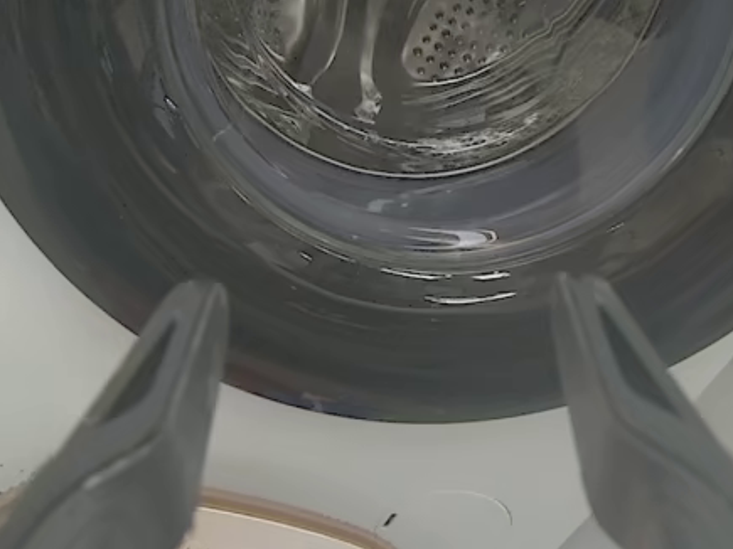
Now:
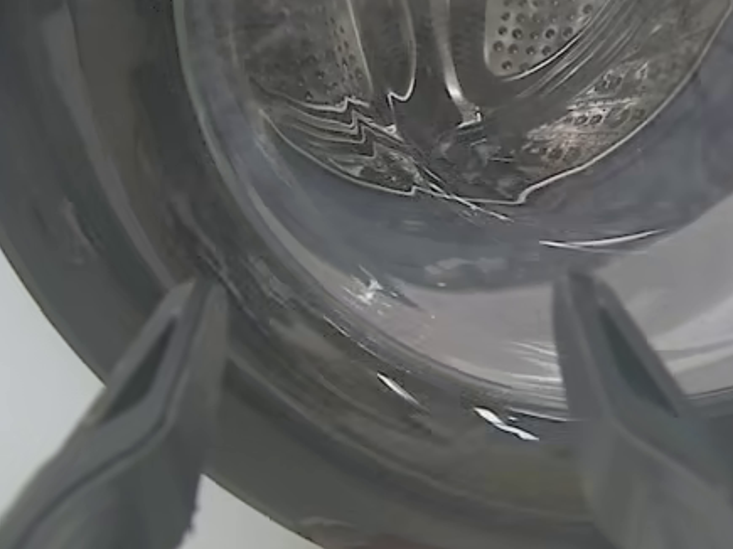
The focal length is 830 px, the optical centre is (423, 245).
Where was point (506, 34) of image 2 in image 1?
[428, 43]
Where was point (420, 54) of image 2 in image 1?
[346, 34]
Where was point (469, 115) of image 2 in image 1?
[370, 100]
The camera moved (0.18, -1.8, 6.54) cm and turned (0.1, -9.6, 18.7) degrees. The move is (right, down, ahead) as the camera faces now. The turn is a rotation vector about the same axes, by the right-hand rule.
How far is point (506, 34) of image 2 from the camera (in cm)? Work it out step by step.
Same point in image 1: (428, 43)
Lens distortion: small
Corrected for the turn = (428, 43) rotated by (-0.1, 9.6, -18.7) degrees = (500, 29)
Parallax in x = 500 - 506 = -6 px, too small to triangulate
Depth by eye ≈ 41.1 cm
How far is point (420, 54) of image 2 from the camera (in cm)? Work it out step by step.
Same point in image 1: (346, 34)
Lens distortion: small
Corrected for the turn = (346, 34) rotated by (-0.1, 9.6, -18.7) degrees = (420, 50)
Parallax in y = 50 - 54 = -4 px, too small to triangulate
Depth by eye ≈ 41.2 cm
